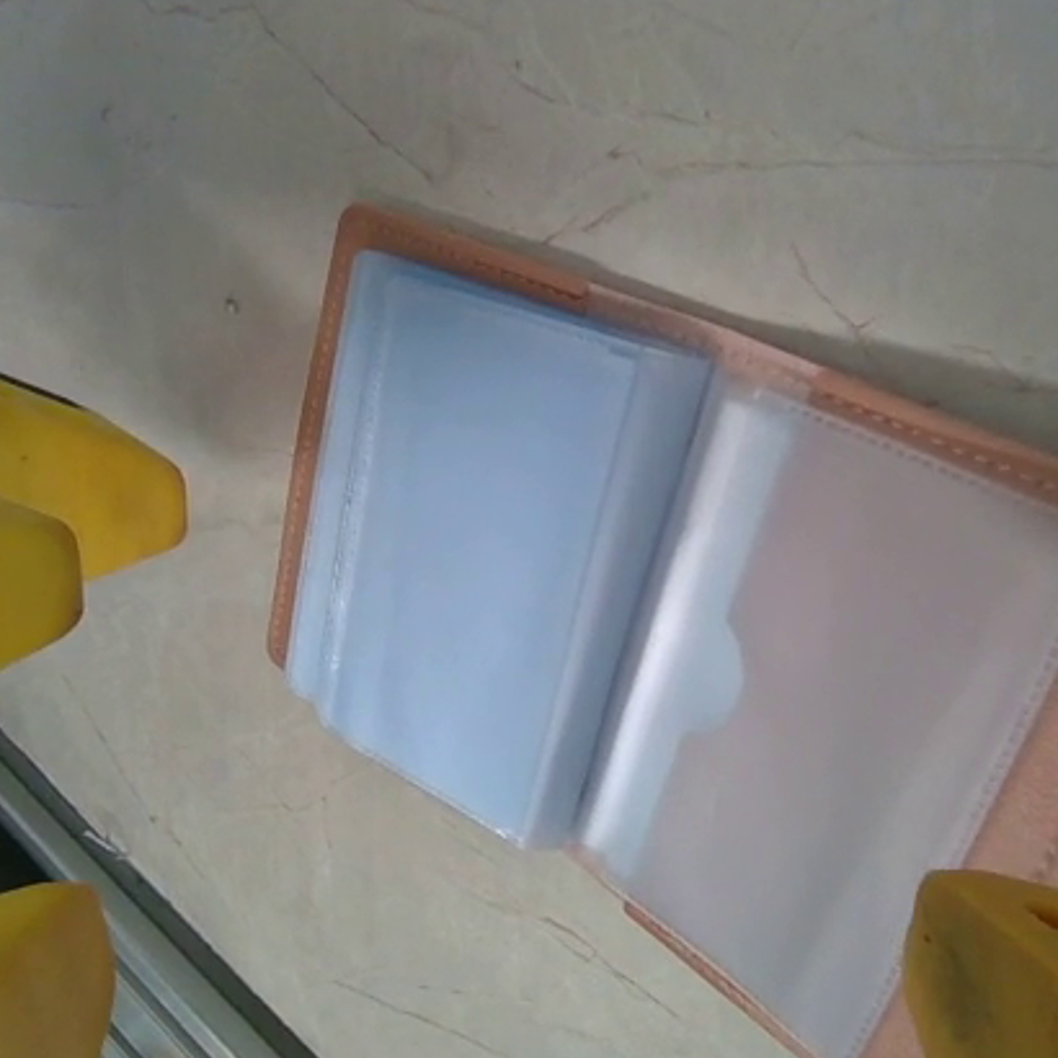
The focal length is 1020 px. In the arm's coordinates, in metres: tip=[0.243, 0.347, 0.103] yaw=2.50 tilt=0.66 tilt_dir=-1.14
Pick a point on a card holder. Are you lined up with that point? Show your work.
Card holder: pixel (710, 615)
Spot straight below the gripper: (811, 693)
Offset right in the picture ~ -0.018 m
Offset up in the picture ~ 0.012 m
Picture right, in the arm's axes = (cos(yaw), sin(yaw)) = (cos(2.50), sin(2.50)) = (-0.801, 0.598)
Picture up, in the arm's axes = (-sin(yaw), cos(yaw)) = (-0.598, -0.801)
Move = offset right * picture right + offset up * picture up = -0.018 * (-0.801, 0.598) + 0.012 * (-0.598, -0.801) = (0.007, -0.020) m
Target = tip + move = (0.243, 0.347) + (0.007, -0.020) = (0.250, 0.327) m
Distance to move = sqrt(0.007**2 + (-0.020)**2) = 0.021 m
Lined up (within 0.02 m)? 0.021 >= 0.02, so no
